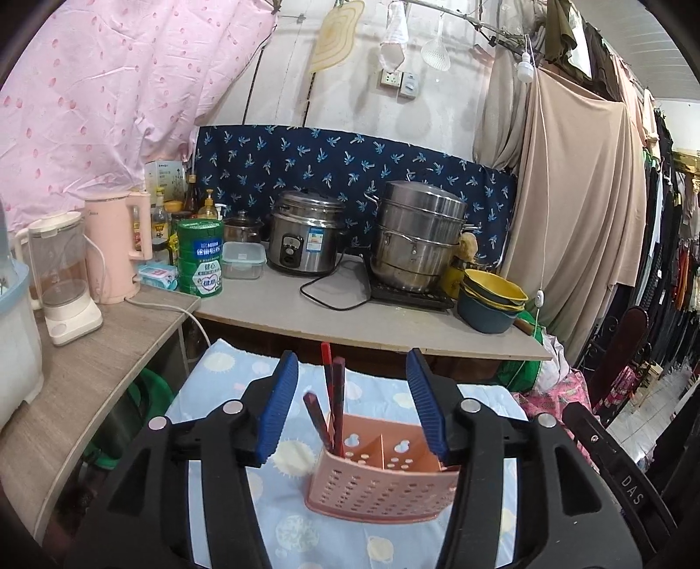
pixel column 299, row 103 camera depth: 98.8cm
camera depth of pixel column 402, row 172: 102.0cm
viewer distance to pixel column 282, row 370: 9.8cm
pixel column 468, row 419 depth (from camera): 6.7cm
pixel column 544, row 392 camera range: 74.4cm
